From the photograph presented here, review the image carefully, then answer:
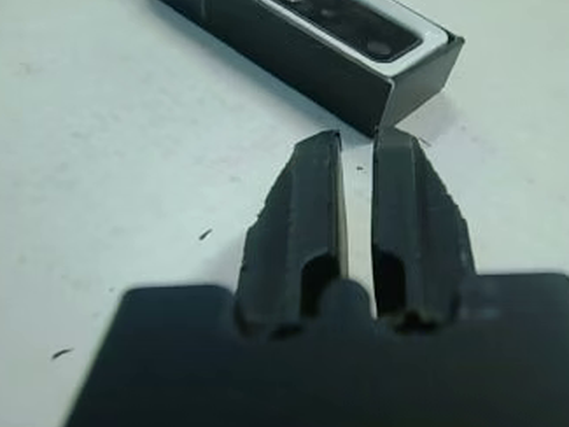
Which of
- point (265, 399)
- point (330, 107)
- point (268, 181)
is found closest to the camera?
point (265, 399)

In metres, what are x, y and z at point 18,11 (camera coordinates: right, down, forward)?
(-0.083, -0.064, 0.171)

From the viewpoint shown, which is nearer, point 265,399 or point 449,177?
point 265,399

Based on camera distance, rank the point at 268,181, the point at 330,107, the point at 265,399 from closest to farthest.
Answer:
the point at 265,399 → the point at 268,181 → the point at 330,107

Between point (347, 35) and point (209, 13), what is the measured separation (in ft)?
0.159

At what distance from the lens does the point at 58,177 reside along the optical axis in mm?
129

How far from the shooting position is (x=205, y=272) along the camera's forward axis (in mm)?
117

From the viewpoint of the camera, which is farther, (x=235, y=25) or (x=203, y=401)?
(x=235, y=25)

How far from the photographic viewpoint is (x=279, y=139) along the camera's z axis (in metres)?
0.150

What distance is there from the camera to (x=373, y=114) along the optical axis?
0.493 ft

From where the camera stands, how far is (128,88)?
155mm

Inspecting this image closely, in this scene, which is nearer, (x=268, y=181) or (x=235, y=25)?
(x=268, y=181)

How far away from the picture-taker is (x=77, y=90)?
0.493 ft

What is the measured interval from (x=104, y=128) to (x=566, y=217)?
0.134m

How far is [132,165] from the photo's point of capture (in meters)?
0.135

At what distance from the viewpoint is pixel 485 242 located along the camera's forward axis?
136mm

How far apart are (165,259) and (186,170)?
1.09 inches

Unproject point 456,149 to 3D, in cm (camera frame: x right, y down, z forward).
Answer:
(5.5, -2.0, 16.1)

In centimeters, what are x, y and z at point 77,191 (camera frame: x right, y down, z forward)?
(-4.7, -0.5, 12.7)

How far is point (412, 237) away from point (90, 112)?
0.101 meters

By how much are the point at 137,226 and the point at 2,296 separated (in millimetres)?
28

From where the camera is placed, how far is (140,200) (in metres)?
0.128
